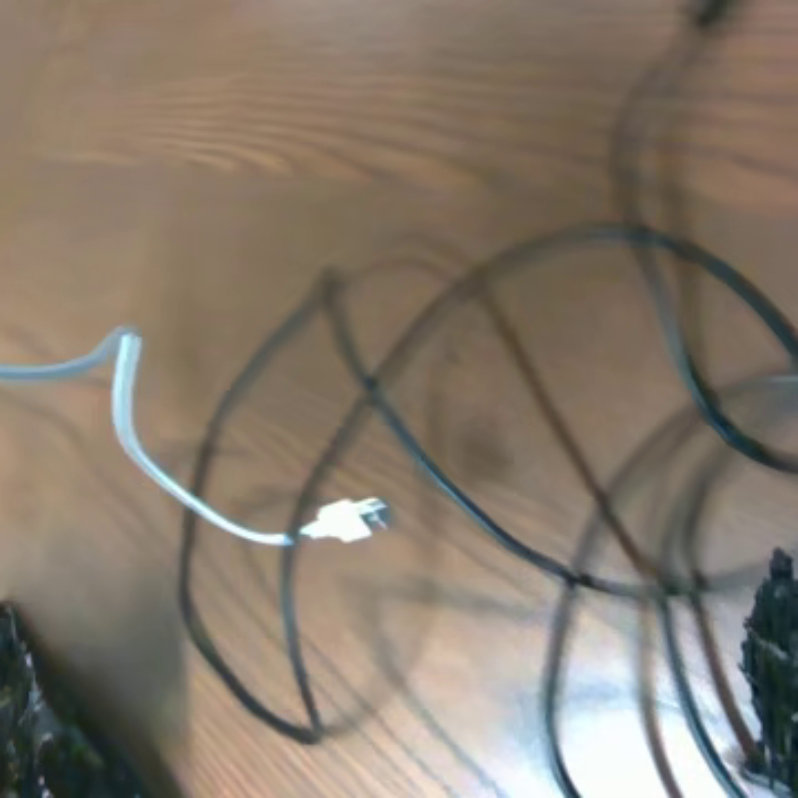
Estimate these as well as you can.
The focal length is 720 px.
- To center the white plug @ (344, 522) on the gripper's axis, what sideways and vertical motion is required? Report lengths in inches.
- You'd move 0.5 in to the left and 5.7 in down.
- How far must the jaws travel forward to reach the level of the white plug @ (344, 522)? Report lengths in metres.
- 0.242 m along the approach axis.
